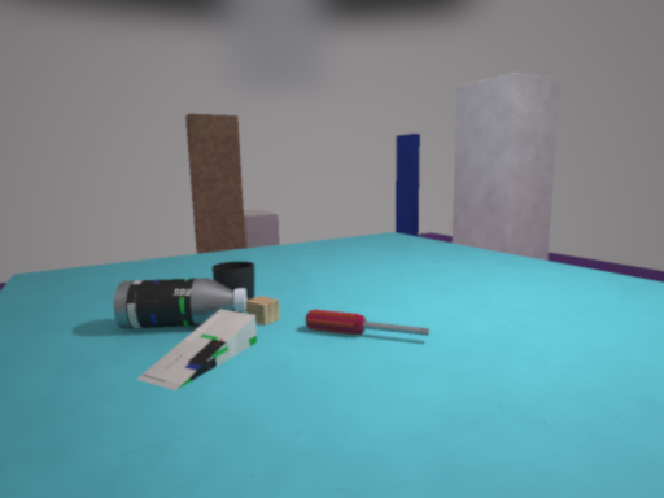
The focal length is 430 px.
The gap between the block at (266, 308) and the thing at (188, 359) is 2.0 inches.
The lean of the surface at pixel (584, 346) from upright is 90°.
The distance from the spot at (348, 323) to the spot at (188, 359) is 7.4 inches.
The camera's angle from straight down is 80°.
